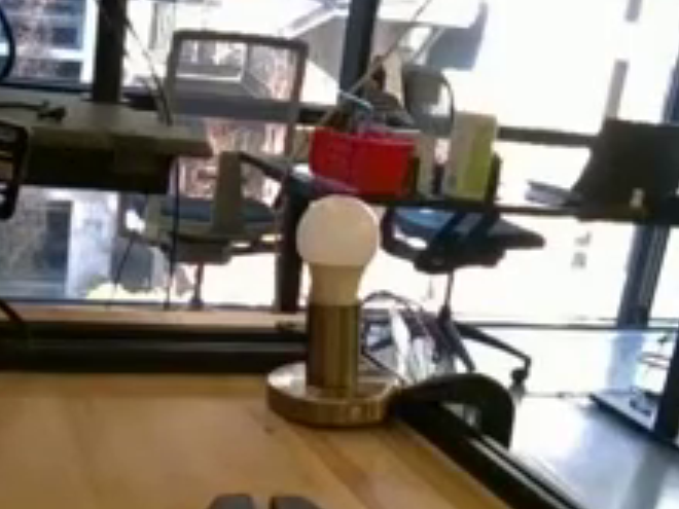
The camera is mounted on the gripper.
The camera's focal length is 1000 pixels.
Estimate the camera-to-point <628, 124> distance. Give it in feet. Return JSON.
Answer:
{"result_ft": 9.8}
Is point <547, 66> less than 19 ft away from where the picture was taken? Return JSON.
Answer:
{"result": true}
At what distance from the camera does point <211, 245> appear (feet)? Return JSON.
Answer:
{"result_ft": 9.9}
